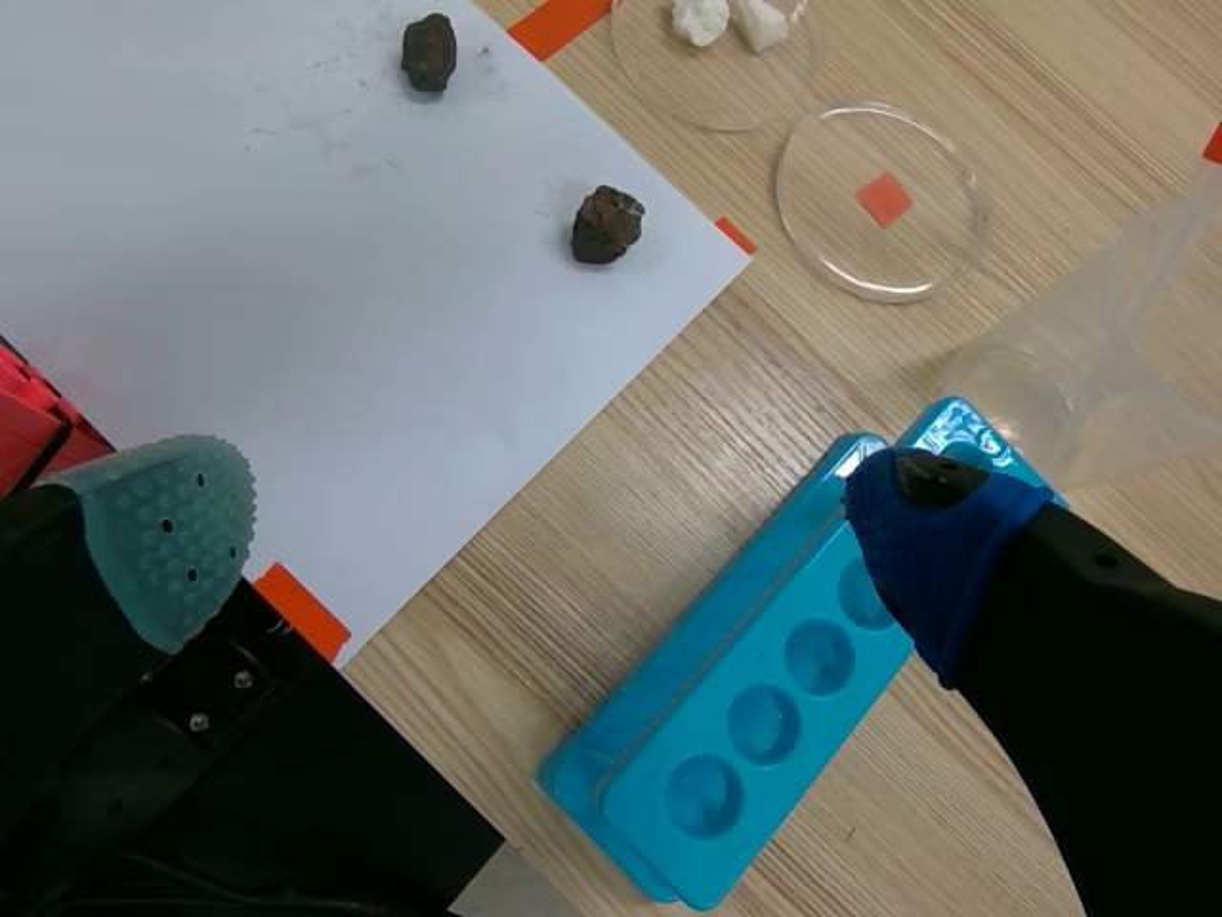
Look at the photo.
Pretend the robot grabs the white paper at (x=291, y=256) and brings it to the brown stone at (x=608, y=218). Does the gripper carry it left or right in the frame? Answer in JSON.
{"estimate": "right"}
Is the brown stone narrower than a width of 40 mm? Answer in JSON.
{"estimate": true}
